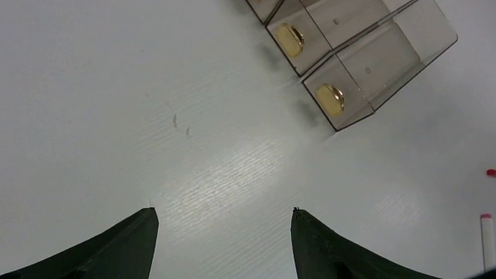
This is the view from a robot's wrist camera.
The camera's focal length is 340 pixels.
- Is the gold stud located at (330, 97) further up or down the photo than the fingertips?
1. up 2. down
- 1
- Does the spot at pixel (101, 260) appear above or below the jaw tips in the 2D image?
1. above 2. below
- 2
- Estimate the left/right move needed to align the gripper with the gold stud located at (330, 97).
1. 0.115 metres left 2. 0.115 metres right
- 2
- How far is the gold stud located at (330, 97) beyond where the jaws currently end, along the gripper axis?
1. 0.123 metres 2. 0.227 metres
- 2
